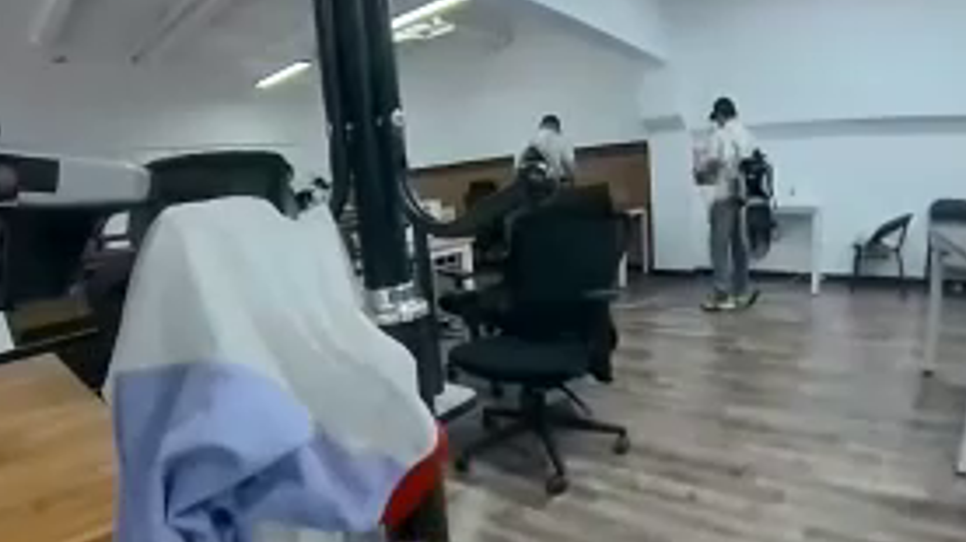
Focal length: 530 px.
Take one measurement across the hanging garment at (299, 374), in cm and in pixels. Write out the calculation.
Physical size: about 17.2 cm
Edges: (115, 413), (406, 352)
Apparent size = sqrt((406 - 115)^2 + (413 - 352)^2) = 297 px
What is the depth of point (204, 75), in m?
5.816
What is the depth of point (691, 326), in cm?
336.4
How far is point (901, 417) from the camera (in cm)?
176.5
